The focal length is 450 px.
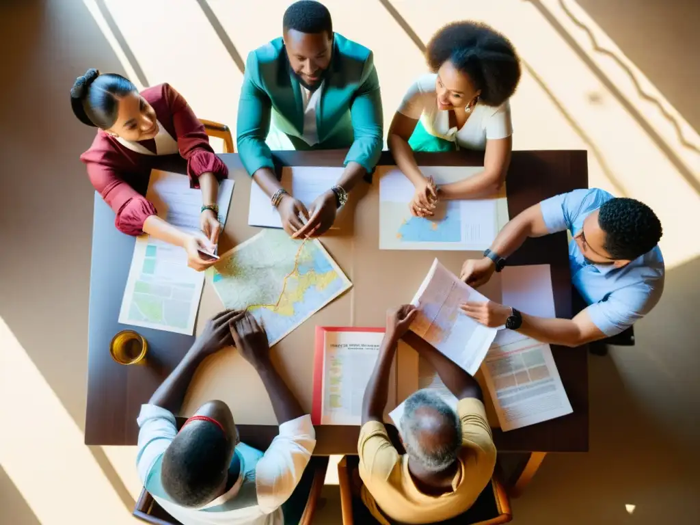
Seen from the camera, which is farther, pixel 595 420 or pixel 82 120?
pixel 595 420

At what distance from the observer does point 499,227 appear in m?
1.39

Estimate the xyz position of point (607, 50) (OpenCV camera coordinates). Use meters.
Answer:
(1.33, -1.09, 2.34)

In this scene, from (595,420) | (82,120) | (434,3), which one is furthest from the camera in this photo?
(434,3)

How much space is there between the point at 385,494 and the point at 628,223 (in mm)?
890

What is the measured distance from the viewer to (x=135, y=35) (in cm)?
238

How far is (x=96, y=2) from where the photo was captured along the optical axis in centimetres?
242

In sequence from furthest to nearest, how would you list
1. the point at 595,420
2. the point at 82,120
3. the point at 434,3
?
the point at 434,3, the point at 595,420, the point at 82,120

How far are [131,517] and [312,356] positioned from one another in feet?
4.16

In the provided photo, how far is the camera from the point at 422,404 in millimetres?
1069

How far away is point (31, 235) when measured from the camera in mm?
2146

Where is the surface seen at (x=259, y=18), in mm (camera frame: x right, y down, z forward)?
(-477, -1285, 2393)

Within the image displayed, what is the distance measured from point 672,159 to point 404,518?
2.11 m

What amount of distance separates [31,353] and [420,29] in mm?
2448

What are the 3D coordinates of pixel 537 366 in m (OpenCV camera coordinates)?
(0.53, 0.29, 1.29)

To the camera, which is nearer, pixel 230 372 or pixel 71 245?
pixel 230 372

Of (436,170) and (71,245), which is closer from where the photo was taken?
(436,170)

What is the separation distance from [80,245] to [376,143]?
1550 millimetres

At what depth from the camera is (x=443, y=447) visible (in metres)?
1.01

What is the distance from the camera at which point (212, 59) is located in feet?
7.69

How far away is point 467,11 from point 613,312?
6.05 feet

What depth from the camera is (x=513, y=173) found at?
4.68 ft

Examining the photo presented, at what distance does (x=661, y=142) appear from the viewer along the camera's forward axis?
7.30 ft
